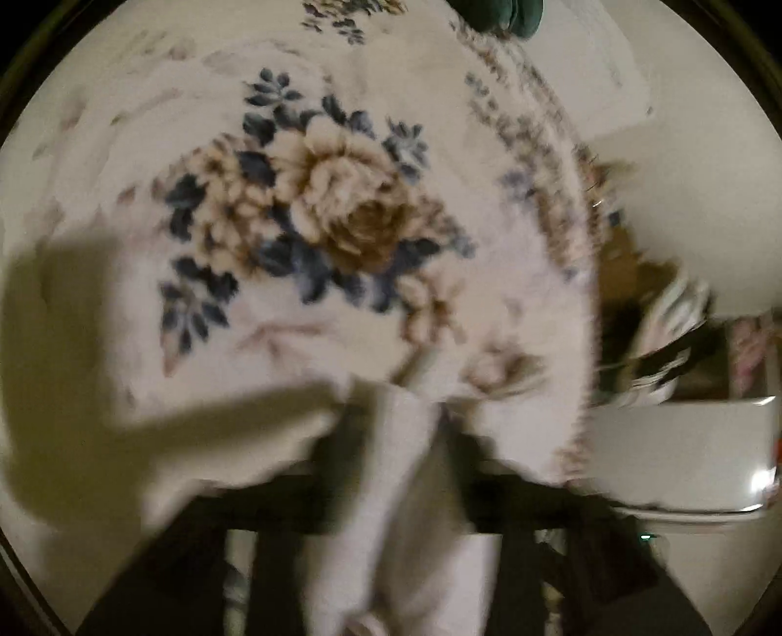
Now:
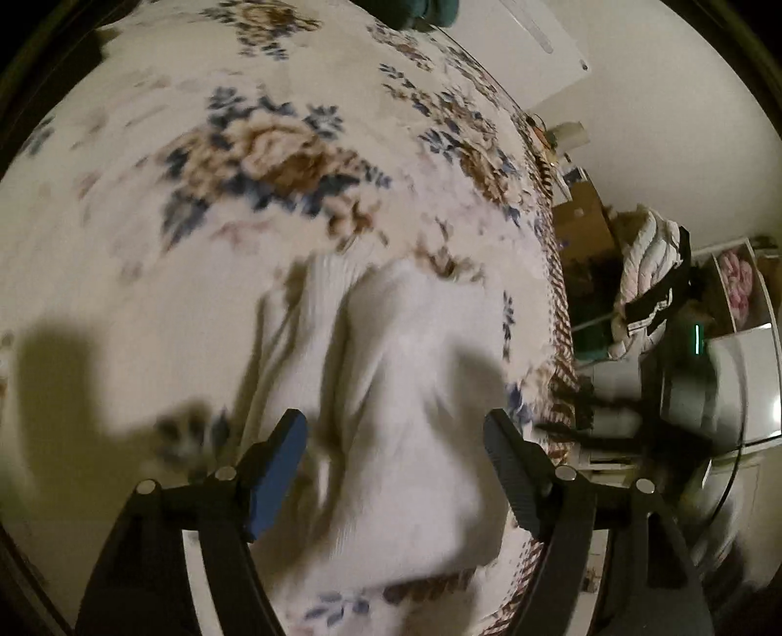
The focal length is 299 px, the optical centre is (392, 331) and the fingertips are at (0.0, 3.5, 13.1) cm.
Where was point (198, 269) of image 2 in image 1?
[221, 401]
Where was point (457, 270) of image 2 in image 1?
[524, 370]
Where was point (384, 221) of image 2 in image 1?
[464, 311]
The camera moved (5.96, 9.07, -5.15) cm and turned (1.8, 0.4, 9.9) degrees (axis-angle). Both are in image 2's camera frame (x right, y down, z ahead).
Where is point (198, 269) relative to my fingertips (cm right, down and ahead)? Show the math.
Same point in image 1: (221, 401)
Lens distortion: too large to triangulate
Depth ≈ 17.0 cm
Right of the camera ≈ -13.3 cm
Down from the camera ≈ -4.2 cm
Offset = (right, down, depth) − fingertips = (-13.3, -4.2, 17.0) − (0.0, 3.5, 13.1) = (-13.3, -7.7, 3.9) cm
Between the fingers? no
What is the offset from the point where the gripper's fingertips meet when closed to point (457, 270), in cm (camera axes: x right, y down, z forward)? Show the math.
Same point in image 1: (524, 370)
Lens distortion: small
Without the rotation = (524, 370) rotated by (-1.8, -0.4, -9.9) degrees = (528, 356)
Parallax in y = 356 − 270 = 86 px
Pixels from centre = 356 − 331 = 25 px
Depth = (focal length × move down − pixels from centre × move ahead) / parallax = (299 × 9.07 − 25 × (-5.15)) / 86 = (2711.93 − (-128.75)) / 86 = 2840.68 / 86 = 33.0 cm
Right of the camera ≈ 7.4 cm
Down from the camera ≈ -6.9 cm
Offset = (right, down, depth) − fingertips = (7.4, -6.9, 33.0) − (0.0, 3.5, 13.1) = (7.4, -10.4, 19.9) cm
Between the fingers? no
